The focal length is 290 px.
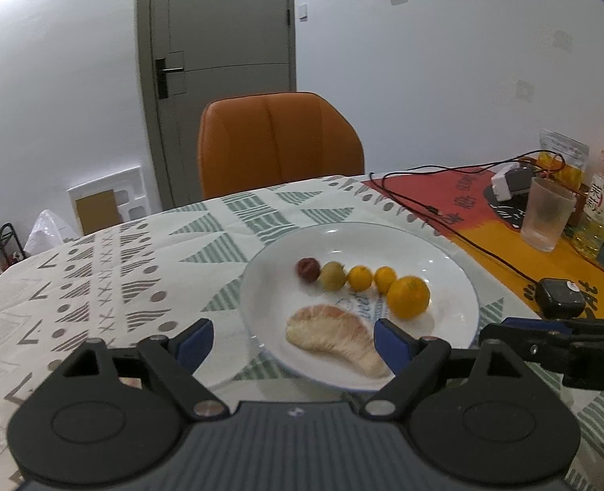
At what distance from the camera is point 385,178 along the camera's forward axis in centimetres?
57.0

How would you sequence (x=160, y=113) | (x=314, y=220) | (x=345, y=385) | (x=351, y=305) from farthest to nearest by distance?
(x=160, y=113) > (x=314, y=220) > (x=351, y=305) > (x=345, y=385)

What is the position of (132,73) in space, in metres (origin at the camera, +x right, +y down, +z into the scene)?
(-0.858, -0.888, 1.115)

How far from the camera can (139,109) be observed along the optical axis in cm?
123.0

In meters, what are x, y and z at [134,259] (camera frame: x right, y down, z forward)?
(-0.210, 0.016, 0.325)

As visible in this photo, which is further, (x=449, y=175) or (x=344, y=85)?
(x=344, y=85)

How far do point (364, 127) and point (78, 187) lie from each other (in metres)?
1.479

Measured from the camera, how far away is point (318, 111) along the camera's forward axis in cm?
76.5

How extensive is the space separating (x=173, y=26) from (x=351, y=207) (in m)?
1.453

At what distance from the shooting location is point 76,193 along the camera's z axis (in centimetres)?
121.3

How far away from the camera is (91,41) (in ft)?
2.963

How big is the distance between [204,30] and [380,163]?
1.154m

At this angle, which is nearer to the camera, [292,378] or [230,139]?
[292,378]

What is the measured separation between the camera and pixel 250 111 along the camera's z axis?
68.9 centimetres

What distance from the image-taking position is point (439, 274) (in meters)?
0.261

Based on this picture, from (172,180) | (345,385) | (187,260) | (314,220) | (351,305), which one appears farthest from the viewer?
(172,180)

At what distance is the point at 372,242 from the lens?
30.7 centimetres

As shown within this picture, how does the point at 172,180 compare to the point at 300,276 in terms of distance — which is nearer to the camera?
the point at 300,276

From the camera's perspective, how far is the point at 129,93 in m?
1.162

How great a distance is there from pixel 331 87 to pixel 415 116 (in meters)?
0.551

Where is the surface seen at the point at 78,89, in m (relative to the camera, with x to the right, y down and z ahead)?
(-1.127, -0.811, 1.001)

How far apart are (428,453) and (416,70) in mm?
1086

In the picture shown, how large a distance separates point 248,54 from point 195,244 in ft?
4.792
